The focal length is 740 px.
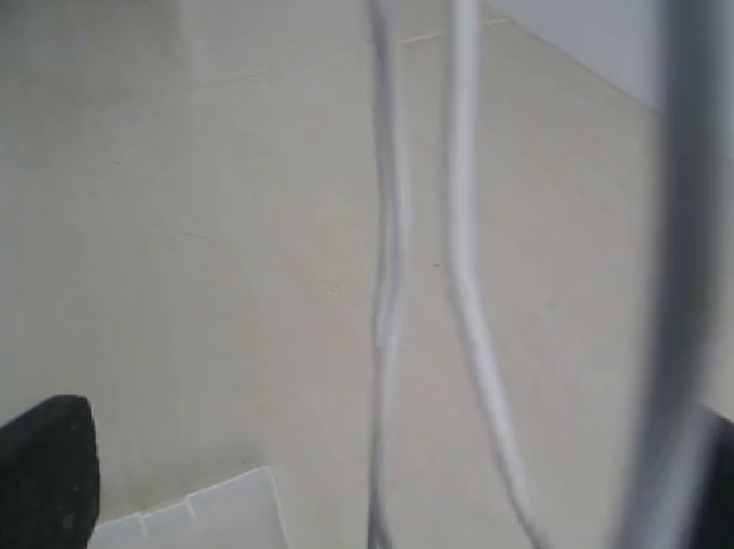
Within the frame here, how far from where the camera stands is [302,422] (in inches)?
16.93

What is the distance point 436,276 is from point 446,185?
4.37 inches

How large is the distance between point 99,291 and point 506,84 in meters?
0.442

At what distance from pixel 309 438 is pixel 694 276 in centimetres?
29.0

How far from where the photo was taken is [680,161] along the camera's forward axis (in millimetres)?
621

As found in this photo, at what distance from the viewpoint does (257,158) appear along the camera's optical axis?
653 mm

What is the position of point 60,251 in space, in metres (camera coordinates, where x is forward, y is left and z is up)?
(0.563, 0.231, 0.018)

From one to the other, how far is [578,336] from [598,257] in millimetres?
83

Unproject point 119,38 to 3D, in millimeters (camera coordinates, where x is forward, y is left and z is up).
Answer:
(870, 291, 279)

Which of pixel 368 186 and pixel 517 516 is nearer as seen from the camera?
pixel 517 516

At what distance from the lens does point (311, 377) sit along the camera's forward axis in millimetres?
455

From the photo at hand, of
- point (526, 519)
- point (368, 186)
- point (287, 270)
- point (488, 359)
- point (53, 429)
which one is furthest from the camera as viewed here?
point (368, 186)

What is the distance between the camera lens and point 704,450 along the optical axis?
10.4cm

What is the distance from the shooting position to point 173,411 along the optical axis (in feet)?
1.444

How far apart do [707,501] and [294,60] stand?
2.493 ft

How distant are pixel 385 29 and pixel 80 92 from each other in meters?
0.336

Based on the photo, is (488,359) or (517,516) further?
(488,359)

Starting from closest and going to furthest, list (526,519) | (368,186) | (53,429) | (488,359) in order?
1. (53,429)
2. (526,519)
3. (488,359)
4. (368,186)

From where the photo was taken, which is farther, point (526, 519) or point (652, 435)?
point (652, 435)

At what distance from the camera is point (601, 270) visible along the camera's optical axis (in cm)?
51.7

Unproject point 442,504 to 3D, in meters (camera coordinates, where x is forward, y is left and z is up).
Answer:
(0.386, -0.039, -0.118)

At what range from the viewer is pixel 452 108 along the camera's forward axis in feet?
2.238

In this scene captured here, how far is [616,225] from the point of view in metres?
0.555
